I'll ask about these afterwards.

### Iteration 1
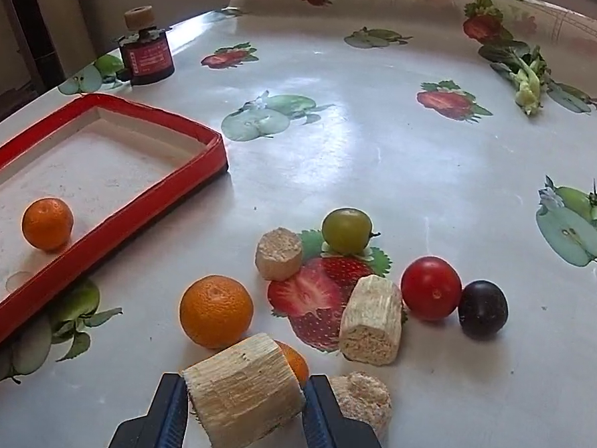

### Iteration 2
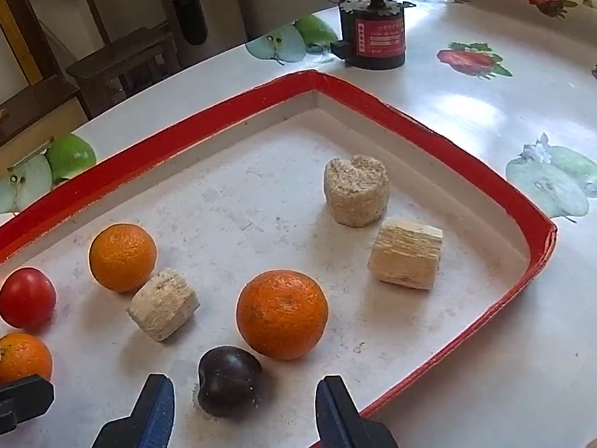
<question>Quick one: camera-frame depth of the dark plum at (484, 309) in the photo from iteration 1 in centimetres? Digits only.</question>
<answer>17.1</answer>
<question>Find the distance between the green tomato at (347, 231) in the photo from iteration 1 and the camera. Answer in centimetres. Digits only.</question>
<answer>21.7</answer>
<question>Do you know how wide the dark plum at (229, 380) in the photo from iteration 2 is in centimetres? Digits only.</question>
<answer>2.4</answer>
